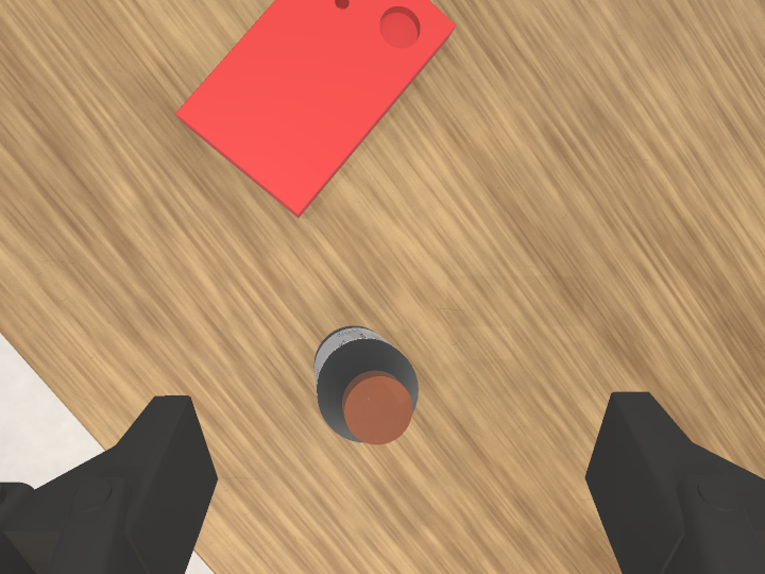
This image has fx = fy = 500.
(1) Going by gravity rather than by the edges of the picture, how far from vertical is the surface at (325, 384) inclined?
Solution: about 29 degrees
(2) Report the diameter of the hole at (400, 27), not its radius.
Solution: about 2.6 centimeters
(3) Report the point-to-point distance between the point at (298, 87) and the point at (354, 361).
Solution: about 17.1 centimeters
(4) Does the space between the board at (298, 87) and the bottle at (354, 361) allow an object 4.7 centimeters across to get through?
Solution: yes
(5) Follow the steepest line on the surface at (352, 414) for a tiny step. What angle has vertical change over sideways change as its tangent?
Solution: about 0 degrees
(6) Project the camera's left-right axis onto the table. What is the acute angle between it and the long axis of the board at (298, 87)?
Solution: about 51 degrees
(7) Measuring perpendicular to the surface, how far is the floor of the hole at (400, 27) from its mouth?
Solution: about 0.8 centimeters
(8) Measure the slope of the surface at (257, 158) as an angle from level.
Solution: about 0 degrees
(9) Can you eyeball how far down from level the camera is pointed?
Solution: about 81 degrees
